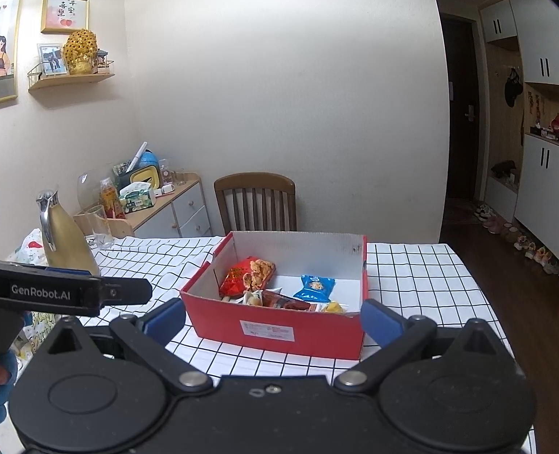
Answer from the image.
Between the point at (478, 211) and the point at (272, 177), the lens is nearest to the point at (272, 177).
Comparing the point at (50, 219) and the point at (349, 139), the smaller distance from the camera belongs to the point at (50, 219).
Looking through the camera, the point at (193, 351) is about 41.3 centimeters away.
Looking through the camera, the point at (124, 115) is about 119.6 centimeters away.
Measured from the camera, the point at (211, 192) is 143.6 centimeters away.
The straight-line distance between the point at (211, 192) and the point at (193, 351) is 112.2 centimeters.
